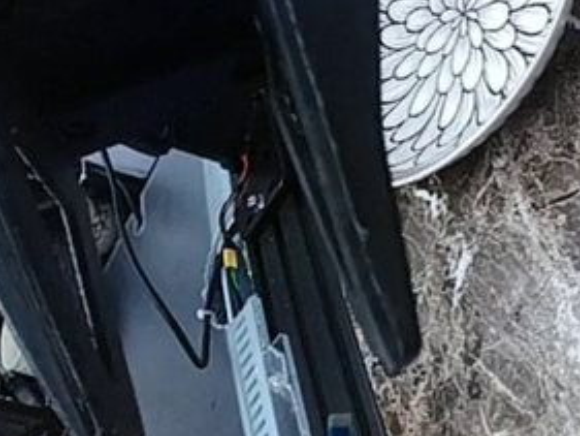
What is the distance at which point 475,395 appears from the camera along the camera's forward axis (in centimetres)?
29.2

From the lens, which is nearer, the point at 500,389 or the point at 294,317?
the point at 500,389

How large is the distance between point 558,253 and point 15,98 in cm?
22.7

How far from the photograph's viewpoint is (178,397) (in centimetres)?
57.8

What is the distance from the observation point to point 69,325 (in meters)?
0.097

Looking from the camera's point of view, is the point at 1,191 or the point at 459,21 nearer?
the point at 1,191

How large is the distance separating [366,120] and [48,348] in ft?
0.181

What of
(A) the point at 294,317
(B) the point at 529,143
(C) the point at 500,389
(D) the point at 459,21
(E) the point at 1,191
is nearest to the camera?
(E) the point at 1,191

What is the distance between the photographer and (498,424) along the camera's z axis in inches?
10.85

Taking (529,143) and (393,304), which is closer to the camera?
(393,304)

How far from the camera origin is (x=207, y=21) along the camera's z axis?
136mm

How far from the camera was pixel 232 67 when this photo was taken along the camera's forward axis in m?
0.149

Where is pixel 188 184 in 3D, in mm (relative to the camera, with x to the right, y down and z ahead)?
(-100, -32, 697)

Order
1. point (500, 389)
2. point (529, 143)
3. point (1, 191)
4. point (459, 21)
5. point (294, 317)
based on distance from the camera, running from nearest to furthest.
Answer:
point (1, 191) → point (500, 389) → point (529, 143) → point (459, 21) → point (294, 317)

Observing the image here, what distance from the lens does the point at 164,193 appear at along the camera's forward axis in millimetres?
759

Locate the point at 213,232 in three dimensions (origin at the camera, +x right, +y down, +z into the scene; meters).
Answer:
(-0.065, 0.012, 0.601)

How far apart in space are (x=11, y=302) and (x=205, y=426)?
0.448m

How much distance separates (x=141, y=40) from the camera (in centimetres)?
13.5

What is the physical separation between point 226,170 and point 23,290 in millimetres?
521

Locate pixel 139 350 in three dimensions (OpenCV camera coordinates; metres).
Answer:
(-0.154, 0.135, 0.706)

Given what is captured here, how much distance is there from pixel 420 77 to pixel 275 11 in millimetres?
288

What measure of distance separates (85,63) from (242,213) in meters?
0.404

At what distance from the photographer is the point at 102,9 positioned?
121mm
